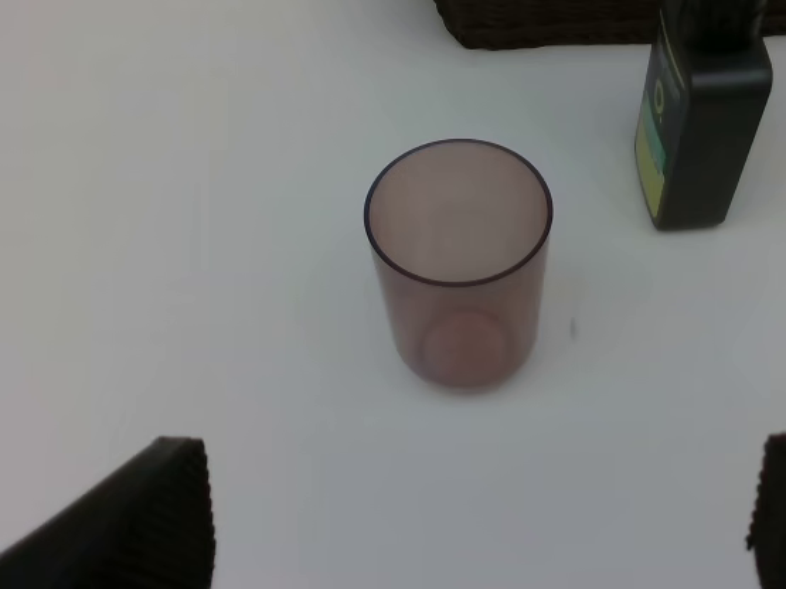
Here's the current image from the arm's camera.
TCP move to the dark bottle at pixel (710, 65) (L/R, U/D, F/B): 10.1 centimeters right, 0.8 centimeters up, 25.7 centimeters forward.
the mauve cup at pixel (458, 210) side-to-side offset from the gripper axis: 0.3 centimeters left.
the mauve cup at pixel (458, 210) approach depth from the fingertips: 23.8 centimeters.
